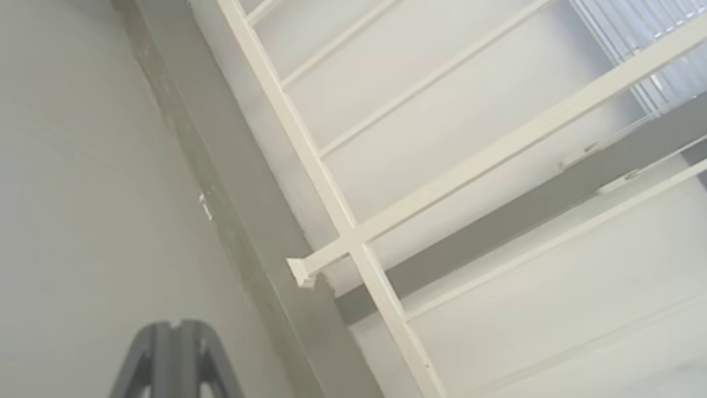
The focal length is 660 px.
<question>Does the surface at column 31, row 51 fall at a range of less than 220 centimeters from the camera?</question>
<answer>yep</answer>
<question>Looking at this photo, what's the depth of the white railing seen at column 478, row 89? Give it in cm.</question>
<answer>110.1 centimeters</answer>
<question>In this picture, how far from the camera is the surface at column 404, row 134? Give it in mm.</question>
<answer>1139 millimeters</answer>
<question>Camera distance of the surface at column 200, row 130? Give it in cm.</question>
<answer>111.3 centimeters</answer>
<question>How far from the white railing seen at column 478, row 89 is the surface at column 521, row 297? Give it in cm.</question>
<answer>33.2 centimeters</answer>
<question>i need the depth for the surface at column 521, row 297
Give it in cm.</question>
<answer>109.0 centimeters</answer>
